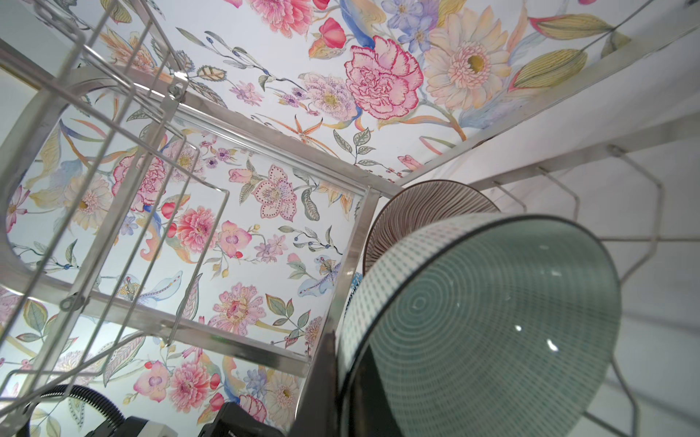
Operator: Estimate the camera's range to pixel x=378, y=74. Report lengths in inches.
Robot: Close to 14.9 in.
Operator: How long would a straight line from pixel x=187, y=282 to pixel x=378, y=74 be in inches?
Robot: About 28.6 in apart.
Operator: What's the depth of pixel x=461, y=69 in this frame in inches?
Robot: Around 12.5 in.
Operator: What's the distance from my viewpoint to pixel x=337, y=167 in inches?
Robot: About 8.7 in from the camera.
